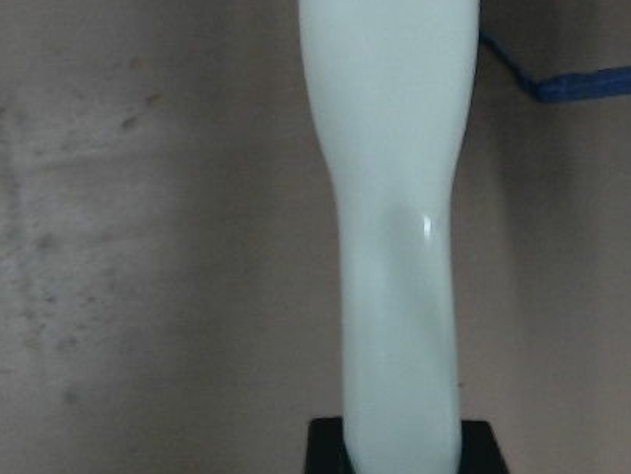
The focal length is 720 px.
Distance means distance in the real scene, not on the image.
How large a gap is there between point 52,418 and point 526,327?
18.9cm

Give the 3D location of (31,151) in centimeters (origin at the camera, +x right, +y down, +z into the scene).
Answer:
(-10.4, -3.2, 27.0)

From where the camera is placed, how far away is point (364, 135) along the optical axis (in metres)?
0.14

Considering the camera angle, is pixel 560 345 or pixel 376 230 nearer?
pixel 376 230

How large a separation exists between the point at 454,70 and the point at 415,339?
5.5 centimetres

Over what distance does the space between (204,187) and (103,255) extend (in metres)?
0.05

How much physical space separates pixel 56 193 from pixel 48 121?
2.6cm

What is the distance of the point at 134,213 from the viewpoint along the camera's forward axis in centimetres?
27.3

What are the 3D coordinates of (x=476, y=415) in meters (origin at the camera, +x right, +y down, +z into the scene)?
(0.064, 0.071, 0.288)

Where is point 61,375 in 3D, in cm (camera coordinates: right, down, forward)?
(-9.8, 5.3, 28.7)

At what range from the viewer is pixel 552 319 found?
0.28m

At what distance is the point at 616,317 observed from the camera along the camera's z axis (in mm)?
279

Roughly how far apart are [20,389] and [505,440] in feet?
0.63

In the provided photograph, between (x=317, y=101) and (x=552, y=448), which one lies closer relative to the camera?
(x=317, y=101)

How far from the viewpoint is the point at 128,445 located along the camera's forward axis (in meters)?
0.29

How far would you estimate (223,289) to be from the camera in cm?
27.9

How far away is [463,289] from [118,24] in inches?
6.35

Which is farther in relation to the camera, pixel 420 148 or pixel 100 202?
pixel 100 202

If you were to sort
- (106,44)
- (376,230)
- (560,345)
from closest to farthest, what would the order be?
(376,230) → (106,44) → (560,345)

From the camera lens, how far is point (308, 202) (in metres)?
0.27

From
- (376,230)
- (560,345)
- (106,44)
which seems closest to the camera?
(376,230)

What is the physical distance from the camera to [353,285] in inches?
5.69

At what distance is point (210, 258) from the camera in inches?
10.88
